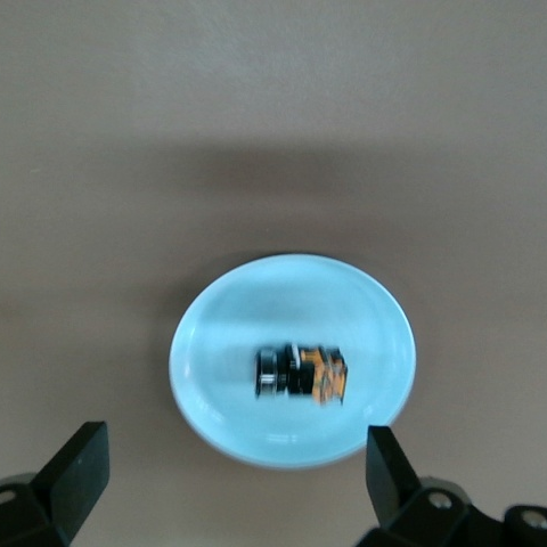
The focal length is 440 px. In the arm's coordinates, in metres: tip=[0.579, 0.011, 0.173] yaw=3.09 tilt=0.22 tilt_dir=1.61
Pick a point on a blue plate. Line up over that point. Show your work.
Blue plate: pixel (279, 301)
Where the gripper would land: (248, 282)
Gap right in the picture ≈ 0.023 m
Gap up in the picture ≈ -0.017 m
Picture right, in the arm's axes = (cos(yaw), sin(yaw)) = (cos(3.09), sin(3.09)) = (-0.999, 0.052)
Picture up, in the arm's axes = (-sin(yaw), cos(yaw)) = (-0.052, -0.999)
Move = gap right × picture right + gap up × picture up = 0.023 × (-0.999, 0.052) + (-0.017) × (-0.052, -0.999) = (-0.022, 0.018) m
Goal = tip + move = (0.579, 0.011) + (-0.022, 0.018) = (0.557, 0.029) m
Length of the move = √((-0.022)² + 0.018²) = 0.028 m
Already lined up (within 0.02 m)? 0.028 ≥ 0.02, so no
